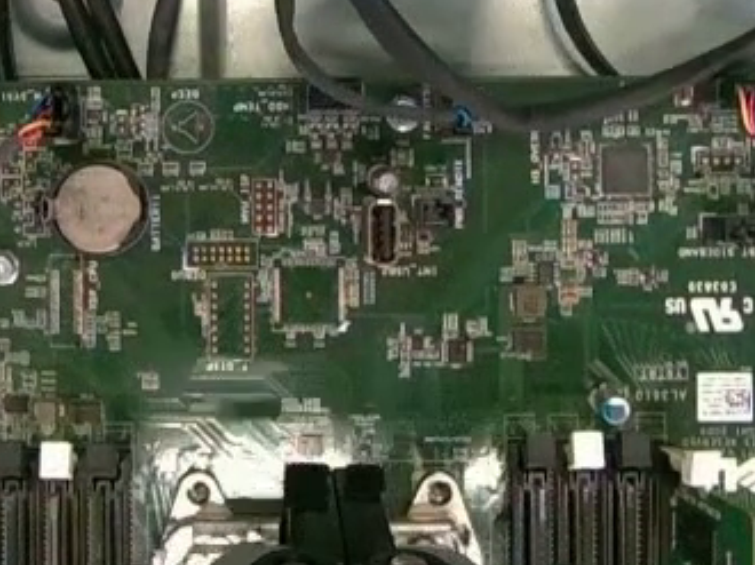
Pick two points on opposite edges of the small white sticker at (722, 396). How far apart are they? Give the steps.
True span: about 1.3 cm
Edges: (696, 396), (753, 396)
Span in pixels = 753 - 696 = 57 px
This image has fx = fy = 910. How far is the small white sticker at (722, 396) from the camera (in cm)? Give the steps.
Depth = focal length * true span / span in pixels = 910 * 1.3 / 57 = 20.8 cm
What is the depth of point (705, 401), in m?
0.21
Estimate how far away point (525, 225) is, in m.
0.21
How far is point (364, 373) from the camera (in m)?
0.21
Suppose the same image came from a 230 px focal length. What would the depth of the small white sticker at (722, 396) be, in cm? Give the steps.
Depth = focal length * true span / span in pixels = 230 * 1.3 / 57 = 5.2 cm
